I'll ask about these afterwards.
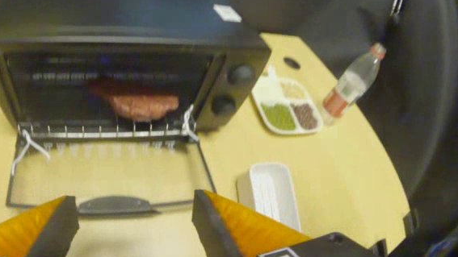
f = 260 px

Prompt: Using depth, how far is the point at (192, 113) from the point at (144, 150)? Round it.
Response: The point at (192, 113) and the point at (144, 150) are 10cm apart.

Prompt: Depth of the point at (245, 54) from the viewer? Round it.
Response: From the viewpoint of this photo, the point at (245, 54) is 30cm away.

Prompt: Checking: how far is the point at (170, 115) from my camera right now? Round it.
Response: The point at (170, 115) lies at roughly 38cm from the camera.

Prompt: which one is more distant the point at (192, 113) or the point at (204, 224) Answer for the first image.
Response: Between the point at (204, 224) and the point at (192, 113), the one that lies farther from the camera is the point at (192, 113).

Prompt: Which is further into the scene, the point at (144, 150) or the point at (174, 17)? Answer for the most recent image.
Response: Of the point at (144, 150) and the point at (174, 17), the camera is farther from the point at (144, 150).

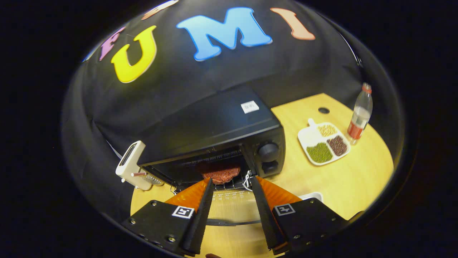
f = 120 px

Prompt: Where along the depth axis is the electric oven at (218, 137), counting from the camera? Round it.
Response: In this image, the depth of the electric oven at (218, 137) is roughly 19cm.

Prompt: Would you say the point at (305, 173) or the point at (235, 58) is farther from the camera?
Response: Of the point at (305, 173) and the point at (235, 58), the one with the larger depth is the point at (235, 58).

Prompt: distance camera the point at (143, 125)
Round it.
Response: The point at (143, 125) sits 47cm from the camera.

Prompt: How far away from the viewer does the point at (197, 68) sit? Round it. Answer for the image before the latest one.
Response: The range from the camera to the point at (197, 68) is 32cm.

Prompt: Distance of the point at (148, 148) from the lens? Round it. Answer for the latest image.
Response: Along the camera's viewing axis, the point at (148, 148) is 26cm out.

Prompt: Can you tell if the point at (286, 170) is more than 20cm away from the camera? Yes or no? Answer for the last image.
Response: yes

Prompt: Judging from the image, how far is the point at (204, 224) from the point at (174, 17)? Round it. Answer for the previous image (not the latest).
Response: A straight line from the point at (204, 224) to the point at (174, 17) would be 27cm long.

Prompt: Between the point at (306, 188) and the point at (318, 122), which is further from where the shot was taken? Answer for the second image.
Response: Between the point at (318, 122) and the point at (306, 188), the more distant from the lens is the point at (318, 122).

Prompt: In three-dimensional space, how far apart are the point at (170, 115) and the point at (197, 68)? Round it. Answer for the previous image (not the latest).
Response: A string stretched from the point at (170, 115) to the point at (197, 68) would measure 10cm.

